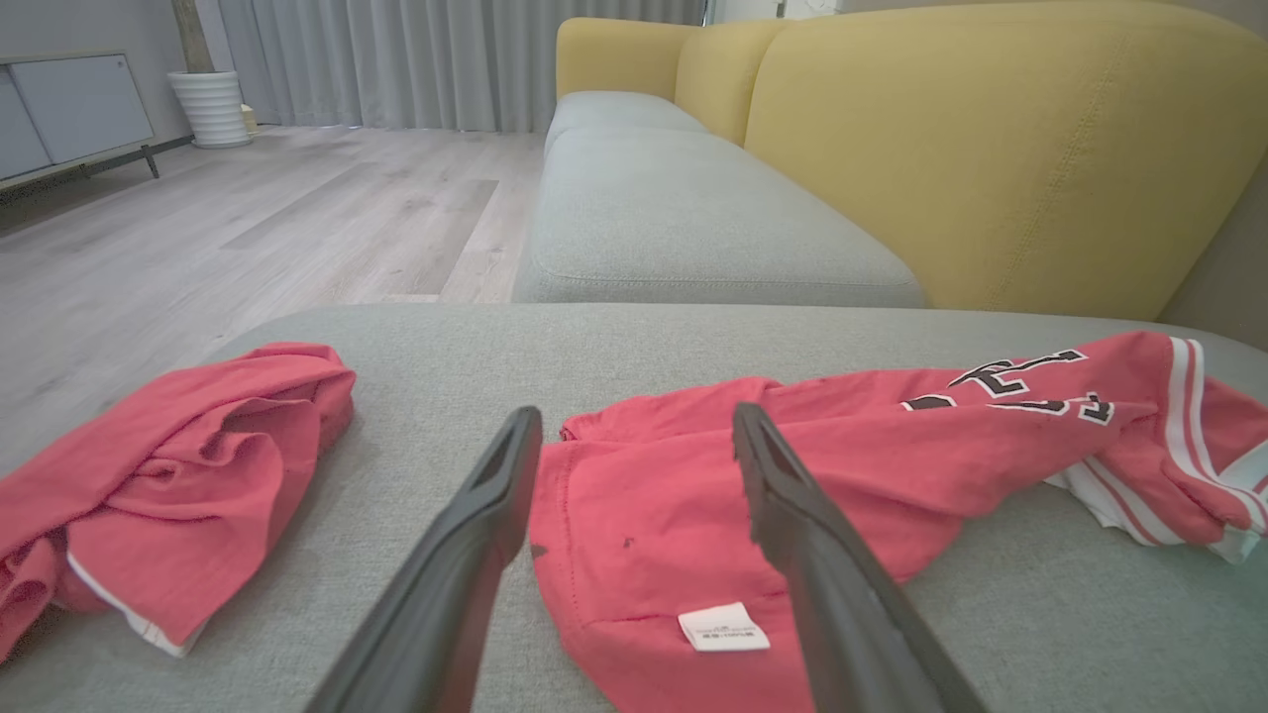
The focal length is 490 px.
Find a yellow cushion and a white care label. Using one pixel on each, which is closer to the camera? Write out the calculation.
Yellow cushion: at (1032, 137), depth ~ 55.6 cm
White care label: at (719, 630), depth ~ 17.6 cm
Depths: 17.6 < 55.6
Closer: white care label
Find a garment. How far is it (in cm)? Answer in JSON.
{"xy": [147, 508], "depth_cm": 19.1}
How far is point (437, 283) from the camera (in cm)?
133.1
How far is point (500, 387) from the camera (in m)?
0.33
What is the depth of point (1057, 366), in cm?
25.6
